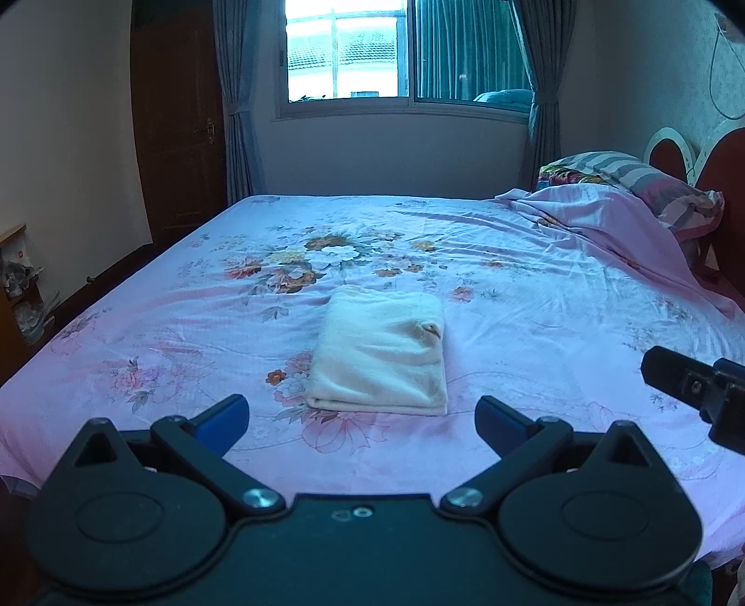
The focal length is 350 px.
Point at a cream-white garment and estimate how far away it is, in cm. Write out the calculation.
Location: (378, 352)
Opposite edges: (316, 346), (442, 352)
Apparent size = √((442 − 316)² + (352 − 346)²) = 126 px
Actual size ≈ 17.5 cm
Depth = focal length × actual size ÷ apparent size = 350 × 17.5 ÷ 126 = 48.6 cm
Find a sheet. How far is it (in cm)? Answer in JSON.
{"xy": [557, 287], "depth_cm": 69.6}
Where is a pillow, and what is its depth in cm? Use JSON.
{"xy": [622, 173], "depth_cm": 87.7}
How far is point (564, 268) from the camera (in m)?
0.780
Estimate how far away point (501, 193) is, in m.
1.984
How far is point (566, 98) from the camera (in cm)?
156.5
